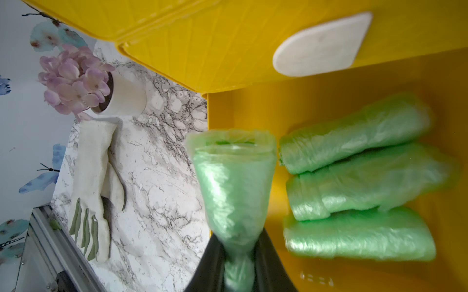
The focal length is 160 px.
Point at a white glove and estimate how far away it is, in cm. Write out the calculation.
Pixel: (93, 177)
Endpoints: (90, 260), (107, 121)
Size in pixels = √((107 - 90)² + (260 - 121)²) = 140 px
True size ≈ 26.0 cm
Distance from the camera = focal length × true size / size in pixels = 160 × 26.0 / 140 = 29.7 cm
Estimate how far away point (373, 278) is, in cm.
14.2
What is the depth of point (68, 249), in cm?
39.1
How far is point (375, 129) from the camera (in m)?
0.12
